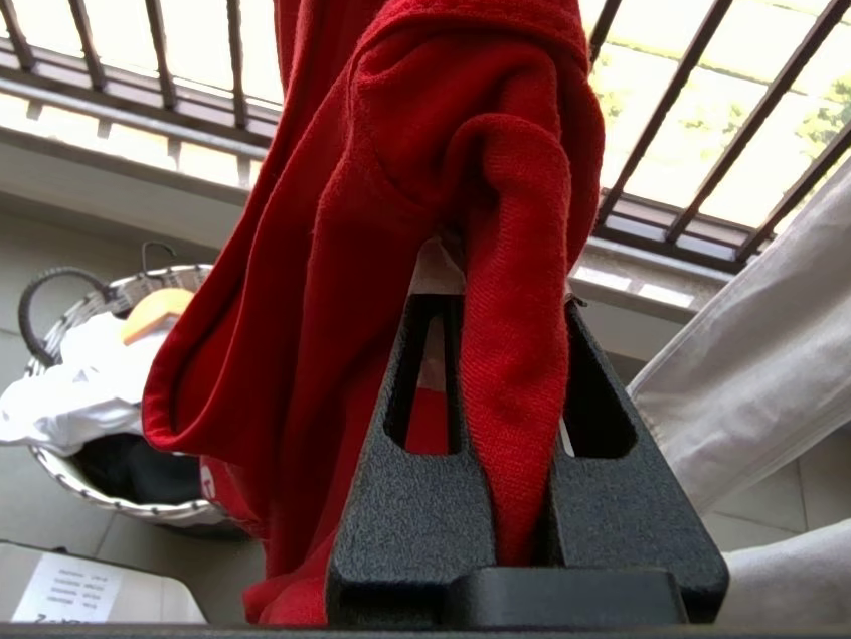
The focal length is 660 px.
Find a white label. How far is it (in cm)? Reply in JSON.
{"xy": [70, 592], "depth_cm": 75.5}
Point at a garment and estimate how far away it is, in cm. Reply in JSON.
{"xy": [66, 406], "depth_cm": 78.2}
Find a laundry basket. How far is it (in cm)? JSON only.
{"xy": [191, 516], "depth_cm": 79.3}
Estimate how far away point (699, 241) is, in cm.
113.2
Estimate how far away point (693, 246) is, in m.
1.126
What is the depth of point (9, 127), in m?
1.106
